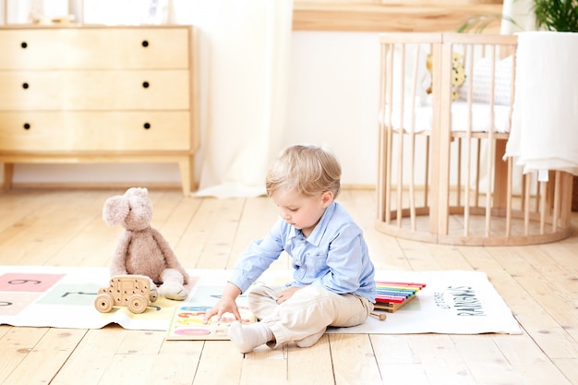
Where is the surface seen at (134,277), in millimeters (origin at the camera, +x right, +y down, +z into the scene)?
(-374, 205, 1931)

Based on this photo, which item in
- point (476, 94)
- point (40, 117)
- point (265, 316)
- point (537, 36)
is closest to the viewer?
point (265, 316)

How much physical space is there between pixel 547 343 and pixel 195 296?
0.88 m

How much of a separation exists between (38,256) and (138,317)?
789 millimetres

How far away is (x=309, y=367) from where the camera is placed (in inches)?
62.9

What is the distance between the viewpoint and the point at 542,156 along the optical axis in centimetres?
258

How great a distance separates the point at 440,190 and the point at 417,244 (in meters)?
0.20

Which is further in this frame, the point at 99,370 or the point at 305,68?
the point at 305,68

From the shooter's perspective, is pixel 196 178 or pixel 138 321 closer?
pixel 138 321

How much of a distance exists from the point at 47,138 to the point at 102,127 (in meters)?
0.26

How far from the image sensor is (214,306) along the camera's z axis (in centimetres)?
183

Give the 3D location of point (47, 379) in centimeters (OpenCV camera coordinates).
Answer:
(-46, 36, 153)

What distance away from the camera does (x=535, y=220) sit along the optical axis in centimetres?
316

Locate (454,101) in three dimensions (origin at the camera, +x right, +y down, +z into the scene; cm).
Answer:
(64, -36, 311)

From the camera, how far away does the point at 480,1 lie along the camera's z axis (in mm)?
3850

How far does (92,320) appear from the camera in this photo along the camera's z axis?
1.86 meters

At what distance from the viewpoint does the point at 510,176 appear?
2.71 metres

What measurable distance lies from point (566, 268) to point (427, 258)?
423 millimetres

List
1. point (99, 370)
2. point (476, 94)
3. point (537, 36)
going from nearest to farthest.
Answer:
point (99, 370), point (537, 36), point (476, 94)

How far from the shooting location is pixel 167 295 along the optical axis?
2.02 meters

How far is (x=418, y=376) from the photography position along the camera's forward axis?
5.12 feet

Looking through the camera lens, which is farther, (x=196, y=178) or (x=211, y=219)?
(x=196, y=178)

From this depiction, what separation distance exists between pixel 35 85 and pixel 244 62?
0.97 m
